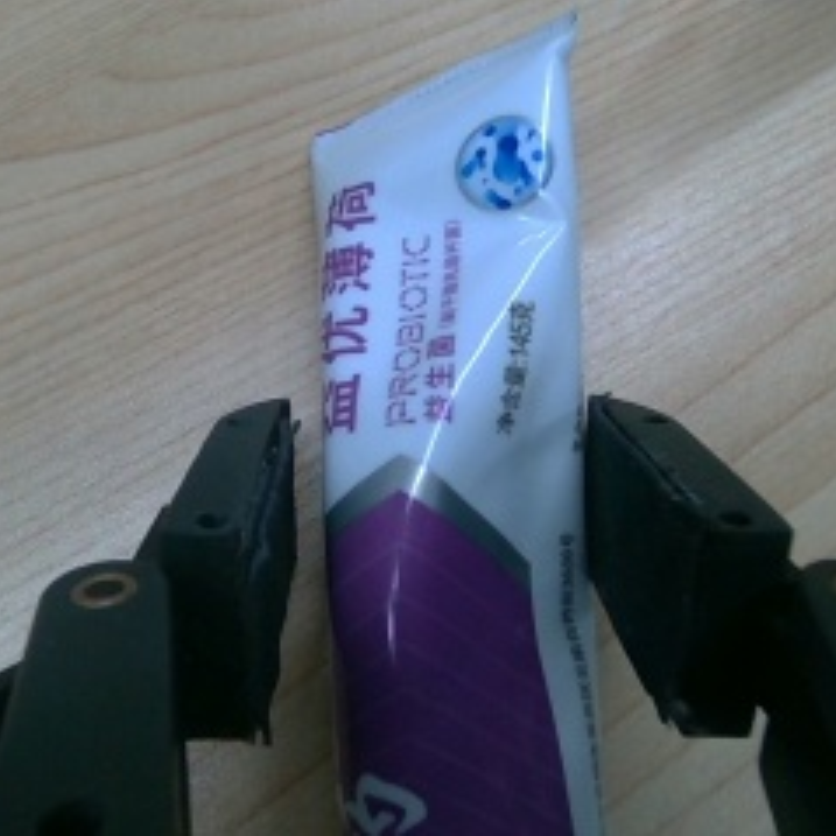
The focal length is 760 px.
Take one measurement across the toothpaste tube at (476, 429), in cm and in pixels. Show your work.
True size ≈ 2.9 cm
Edge pixels: (326, 435), (577, 426)
Size in pixels = sqrt((577 - 326)^2 + (435 - 426)^2) = 251 px
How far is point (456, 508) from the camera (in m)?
0.090
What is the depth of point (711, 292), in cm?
12.3
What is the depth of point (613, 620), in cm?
8.7
